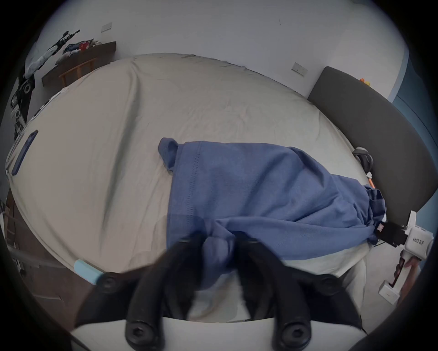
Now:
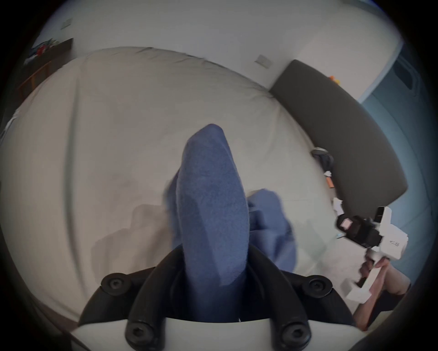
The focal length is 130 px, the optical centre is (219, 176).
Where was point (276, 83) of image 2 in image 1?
[313, 91]
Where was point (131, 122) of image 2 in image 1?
[196, 94]
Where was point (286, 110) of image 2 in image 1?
[325, 115]
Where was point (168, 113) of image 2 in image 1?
[227, 95]
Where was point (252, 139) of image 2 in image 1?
[301, 126]
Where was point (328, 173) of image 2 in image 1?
[369, 174]
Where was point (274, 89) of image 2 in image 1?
[311, 96]
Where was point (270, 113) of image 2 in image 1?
[312, 114]
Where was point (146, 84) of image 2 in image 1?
[202, 76]
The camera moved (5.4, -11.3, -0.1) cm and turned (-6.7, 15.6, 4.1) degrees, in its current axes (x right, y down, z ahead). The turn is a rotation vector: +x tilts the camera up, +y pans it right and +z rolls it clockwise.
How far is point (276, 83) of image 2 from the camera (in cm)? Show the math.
Match in image 1: (313, 91)
Lens distortion: too large to triangulate
Depth by eye ≈ 108.1 cm
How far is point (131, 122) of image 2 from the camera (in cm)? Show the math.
Match in image 1: (196, 94)
Lens distortion: too large to triangulate
Depth by eye ≈ 24.0 cm
